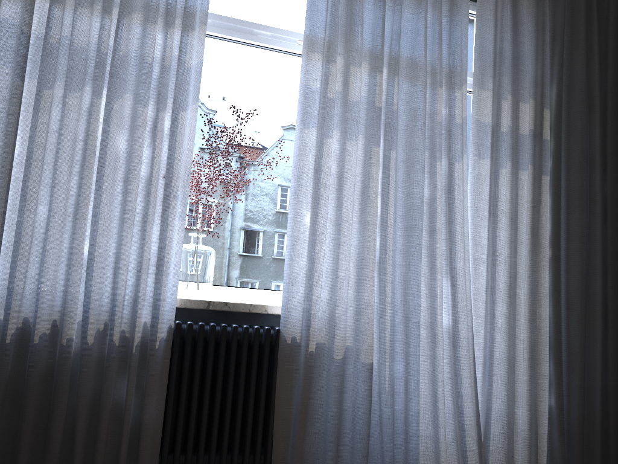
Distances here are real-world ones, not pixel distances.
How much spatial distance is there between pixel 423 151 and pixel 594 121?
1.06 m

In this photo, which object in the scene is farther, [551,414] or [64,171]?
[551,414]

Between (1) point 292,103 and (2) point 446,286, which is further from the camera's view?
(1) point 292,103

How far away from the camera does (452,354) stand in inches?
94.4

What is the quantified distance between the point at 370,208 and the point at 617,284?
1413 mm

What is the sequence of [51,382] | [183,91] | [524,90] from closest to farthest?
[51,382] → [183,91] → [524,90]

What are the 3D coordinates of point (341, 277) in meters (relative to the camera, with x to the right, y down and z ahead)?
(0.14, 0.16, 2.30)

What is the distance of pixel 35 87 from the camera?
2049 millimetres

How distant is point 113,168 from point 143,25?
0.61 meters

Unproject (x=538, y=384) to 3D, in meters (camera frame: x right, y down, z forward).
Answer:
(1.09, 0.69, 2.55)

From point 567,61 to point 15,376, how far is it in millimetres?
2983

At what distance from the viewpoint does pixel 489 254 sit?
100 inches

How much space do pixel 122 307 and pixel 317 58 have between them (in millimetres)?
1361

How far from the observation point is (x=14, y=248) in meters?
1.94

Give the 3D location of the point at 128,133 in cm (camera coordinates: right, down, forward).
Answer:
(-72, -43, 214)

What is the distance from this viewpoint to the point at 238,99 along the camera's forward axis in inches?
106

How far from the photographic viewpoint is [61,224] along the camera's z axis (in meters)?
2.01

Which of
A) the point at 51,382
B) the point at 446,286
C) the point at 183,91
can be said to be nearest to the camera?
the point at 51,382

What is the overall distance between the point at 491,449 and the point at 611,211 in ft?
4.50

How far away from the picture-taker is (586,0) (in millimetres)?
2875

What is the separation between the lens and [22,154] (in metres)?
2.01

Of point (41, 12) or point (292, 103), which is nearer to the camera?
point (41, 12)

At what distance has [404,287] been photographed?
2.41 m
